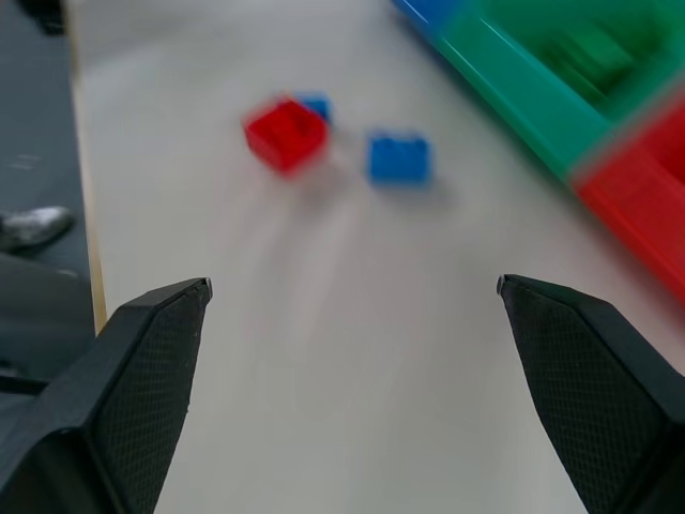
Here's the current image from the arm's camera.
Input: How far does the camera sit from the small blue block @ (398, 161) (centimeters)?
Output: roughly 21.9 cm
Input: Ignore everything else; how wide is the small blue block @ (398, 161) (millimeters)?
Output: roughly 32 mm
